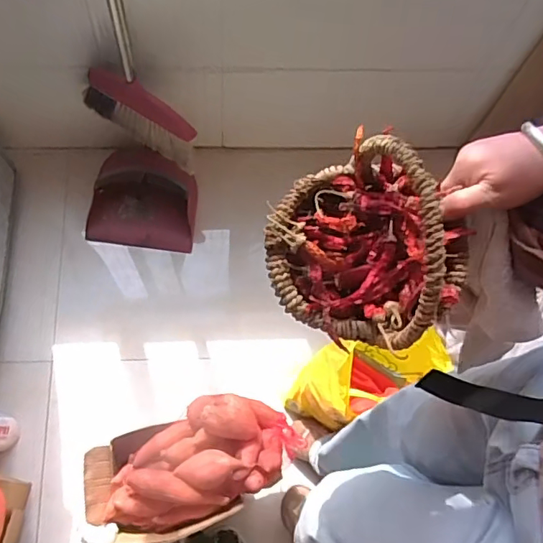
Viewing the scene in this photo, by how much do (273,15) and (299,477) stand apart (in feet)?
3.143

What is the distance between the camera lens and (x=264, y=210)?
172.3 cm

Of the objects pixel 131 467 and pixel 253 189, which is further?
pixel 253 189

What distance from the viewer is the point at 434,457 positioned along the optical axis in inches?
27.00

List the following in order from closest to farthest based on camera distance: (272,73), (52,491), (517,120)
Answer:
(52,491)
(272,73)
(517,120)

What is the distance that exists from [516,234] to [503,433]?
206 millimetres

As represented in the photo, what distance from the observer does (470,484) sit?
2.022ft

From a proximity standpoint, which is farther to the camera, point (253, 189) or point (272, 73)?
point (253, 189)

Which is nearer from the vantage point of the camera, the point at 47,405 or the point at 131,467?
the point at 131,467

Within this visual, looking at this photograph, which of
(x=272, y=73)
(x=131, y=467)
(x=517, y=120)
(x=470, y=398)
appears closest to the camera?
(x=470, y=398)

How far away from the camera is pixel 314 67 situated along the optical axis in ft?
3.860

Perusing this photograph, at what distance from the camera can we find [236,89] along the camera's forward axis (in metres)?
1.238

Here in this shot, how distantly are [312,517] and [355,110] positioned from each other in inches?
38.63

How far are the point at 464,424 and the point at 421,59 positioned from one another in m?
0.862

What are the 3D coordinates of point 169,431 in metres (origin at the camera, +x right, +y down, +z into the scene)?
(-0.195, 0.304, 0.947)

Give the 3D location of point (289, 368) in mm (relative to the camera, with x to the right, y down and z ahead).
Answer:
(40, 239, 1242)

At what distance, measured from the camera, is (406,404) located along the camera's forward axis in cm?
74.7

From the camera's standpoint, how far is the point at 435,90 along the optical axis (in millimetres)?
1273

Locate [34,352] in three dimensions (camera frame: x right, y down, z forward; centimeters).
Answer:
(-57.3, 19.7, 120.5)

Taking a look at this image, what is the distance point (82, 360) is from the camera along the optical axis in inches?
46.01

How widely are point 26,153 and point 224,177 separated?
52.7cm

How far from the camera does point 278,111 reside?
130.6 cm

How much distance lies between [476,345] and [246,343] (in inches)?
29.72
